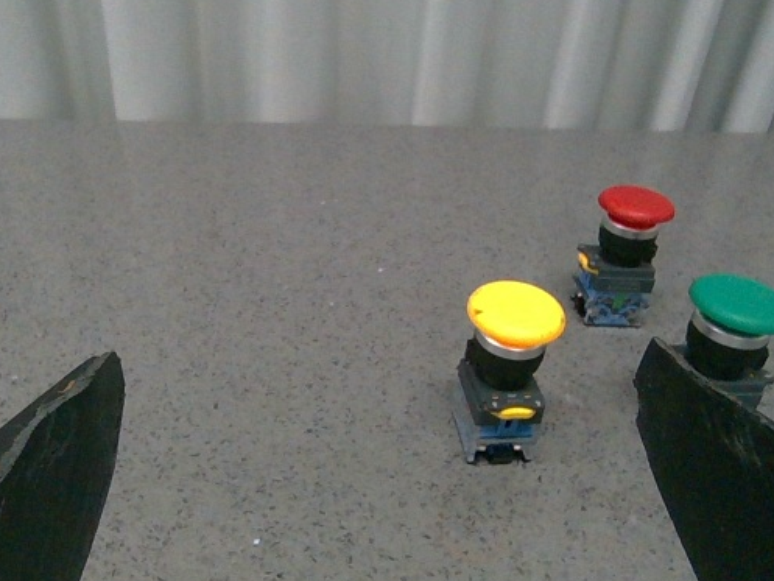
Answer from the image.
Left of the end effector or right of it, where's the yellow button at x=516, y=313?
Measured against the claw, the yellow button at x=516, y=313 lies right.
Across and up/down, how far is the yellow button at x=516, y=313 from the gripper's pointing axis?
The sideways and vertical offset from the gripper's axis to the yellow button at x=516, y=313 is 7.3 cm right and 8.2 cm down.
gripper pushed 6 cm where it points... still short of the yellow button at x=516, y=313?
Yes
